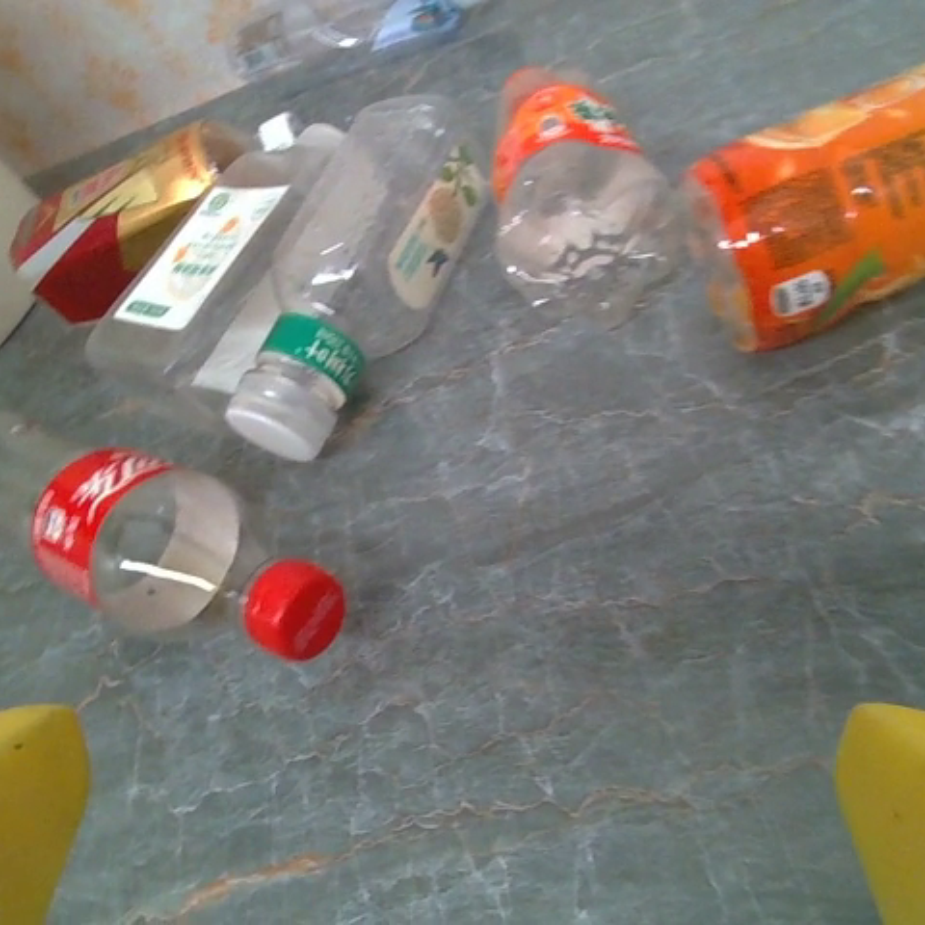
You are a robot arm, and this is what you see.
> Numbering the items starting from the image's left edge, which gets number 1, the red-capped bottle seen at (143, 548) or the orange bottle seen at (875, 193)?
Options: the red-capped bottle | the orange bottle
the red-capped bottle
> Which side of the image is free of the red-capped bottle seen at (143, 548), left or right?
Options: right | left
right
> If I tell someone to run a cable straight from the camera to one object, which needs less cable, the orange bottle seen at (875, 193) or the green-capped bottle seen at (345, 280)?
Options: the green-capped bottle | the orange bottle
the orange bottle
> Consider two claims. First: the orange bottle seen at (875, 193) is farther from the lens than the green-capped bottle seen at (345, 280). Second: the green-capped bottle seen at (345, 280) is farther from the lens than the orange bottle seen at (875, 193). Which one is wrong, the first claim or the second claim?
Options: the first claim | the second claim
the first claim
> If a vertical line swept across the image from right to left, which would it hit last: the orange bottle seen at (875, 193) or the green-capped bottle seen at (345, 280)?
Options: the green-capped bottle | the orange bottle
the green-capped bottle
